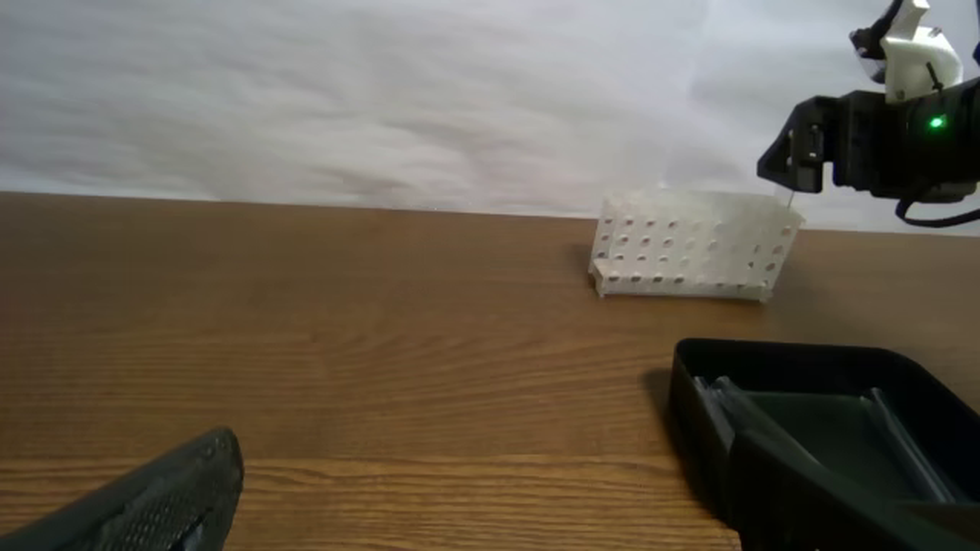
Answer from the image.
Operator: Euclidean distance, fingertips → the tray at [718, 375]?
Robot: 0.330 metres in a straight line.
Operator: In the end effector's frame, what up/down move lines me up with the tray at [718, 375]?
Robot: For the arm to point straight at the tray at [718, 375], its up/down shift in the tool frame is 0.158 metres down.
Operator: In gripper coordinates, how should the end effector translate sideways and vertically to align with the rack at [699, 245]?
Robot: Shift 0.184 metres to the right and 0.109 metres down.
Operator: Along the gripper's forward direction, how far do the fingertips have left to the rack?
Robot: Estimated 0.373 metres.
